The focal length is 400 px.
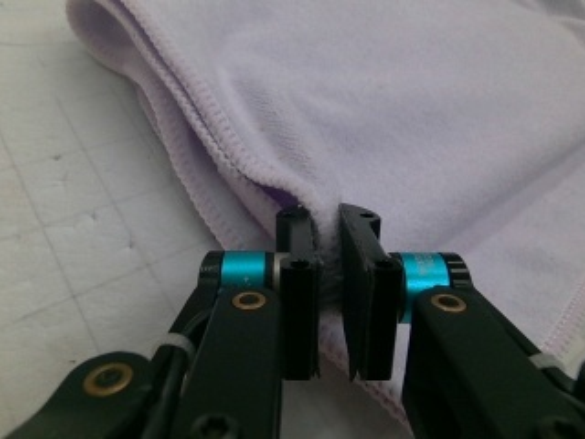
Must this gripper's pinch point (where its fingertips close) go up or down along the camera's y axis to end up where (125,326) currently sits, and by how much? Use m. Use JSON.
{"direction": "down", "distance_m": 0.020}

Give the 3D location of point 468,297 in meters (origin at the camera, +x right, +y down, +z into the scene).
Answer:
(0.032, 0.014, 0.073)

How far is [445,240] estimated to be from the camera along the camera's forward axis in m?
0.141

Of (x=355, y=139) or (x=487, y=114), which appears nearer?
(x=355, y=139)

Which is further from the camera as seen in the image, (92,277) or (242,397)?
(92,277)

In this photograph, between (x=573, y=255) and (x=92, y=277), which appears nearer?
(x=92, y=277)

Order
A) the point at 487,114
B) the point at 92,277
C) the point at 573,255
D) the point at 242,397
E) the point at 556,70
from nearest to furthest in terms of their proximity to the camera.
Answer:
the point at 242,397, the point at 92,277, the point at 573,255, the point at 487,114, the point at 556,70

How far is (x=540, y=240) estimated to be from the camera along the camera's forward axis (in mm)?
169

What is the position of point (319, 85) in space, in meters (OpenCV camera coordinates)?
(0.011, -0.055, 0.162)

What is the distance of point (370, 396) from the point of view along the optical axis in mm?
97

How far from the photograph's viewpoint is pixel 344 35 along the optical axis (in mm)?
186

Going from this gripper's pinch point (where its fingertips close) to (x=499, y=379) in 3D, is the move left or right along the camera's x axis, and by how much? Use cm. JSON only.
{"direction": "right", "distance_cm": 2.1}

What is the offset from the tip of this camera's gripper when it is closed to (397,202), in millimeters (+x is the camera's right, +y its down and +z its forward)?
(29, -13, 25)

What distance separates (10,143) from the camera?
0.122 metres

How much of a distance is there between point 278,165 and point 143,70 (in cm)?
5.4

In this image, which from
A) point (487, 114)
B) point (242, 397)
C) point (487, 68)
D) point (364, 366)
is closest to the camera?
point (242, 397)

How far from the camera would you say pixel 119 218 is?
0.387ft

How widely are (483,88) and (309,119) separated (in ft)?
0.389

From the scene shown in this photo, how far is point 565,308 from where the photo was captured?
0.142m

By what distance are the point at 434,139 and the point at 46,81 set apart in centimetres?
15.4

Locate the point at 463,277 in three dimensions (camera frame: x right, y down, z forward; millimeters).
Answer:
(35, 12, 81)

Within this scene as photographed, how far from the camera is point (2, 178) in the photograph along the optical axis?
11.4 cm

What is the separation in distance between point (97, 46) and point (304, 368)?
126 millimetres

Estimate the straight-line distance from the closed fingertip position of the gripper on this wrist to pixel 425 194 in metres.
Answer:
0.055

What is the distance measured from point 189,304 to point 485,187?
0.453 ft

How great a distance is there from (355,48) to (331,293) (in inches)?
5.29

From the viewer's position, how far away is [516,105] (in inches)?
8.28
